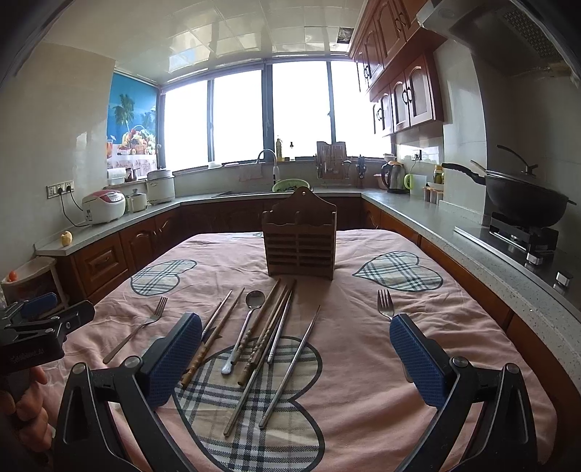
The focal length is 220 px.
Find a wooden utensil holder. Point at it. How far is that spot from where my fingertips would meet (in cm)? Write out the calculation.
Where the fingertips would meet: pixel (296, 310), depth ≈ 12.9 cm
Wooden utensil holder: pixel (300, 244), depth ≈ 42.4 cm
Forward = object depth - fingertip depth = 42.4 - 12.9 = 29.5 cm
Right of the fingertips ≈ 1.1 cm
Down from the fingertips ≈ -4.5 cm
Total distance = √(forward² + right² + down²) = √(29.5² + 1.1² + (-4.5)²) = 29.9 cm
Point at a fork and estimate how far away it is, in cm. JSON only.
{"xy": [134, 330], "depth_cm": 28.8}
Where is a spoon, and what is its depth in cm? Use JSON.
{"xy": [243, 327], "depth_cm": 30.3}
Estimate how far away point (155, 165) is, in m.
2.005
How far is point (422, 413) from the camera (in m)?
0.150
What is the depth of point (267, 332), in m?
0.288
